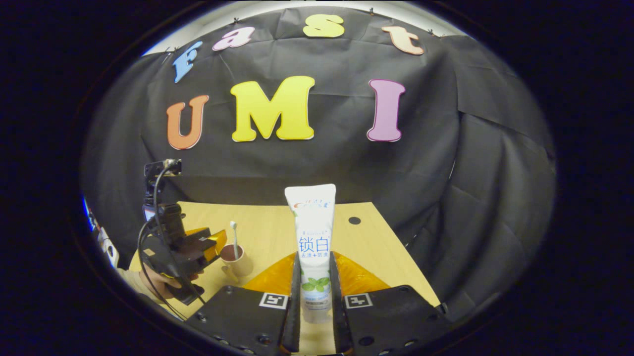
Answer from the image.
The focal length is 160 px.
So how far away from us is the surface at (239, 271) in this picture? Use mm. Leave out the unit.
327
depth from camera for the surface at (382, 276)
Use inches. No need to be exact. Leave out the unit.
14
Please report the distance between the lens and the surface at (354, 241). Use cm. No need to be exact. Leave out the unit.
53
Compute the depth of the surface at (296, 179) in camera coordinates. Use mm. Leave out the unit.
703
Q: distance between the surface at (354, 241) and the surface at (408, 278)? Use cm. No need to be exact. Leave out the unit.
25
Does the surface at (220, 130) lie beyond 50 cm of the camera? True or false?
true
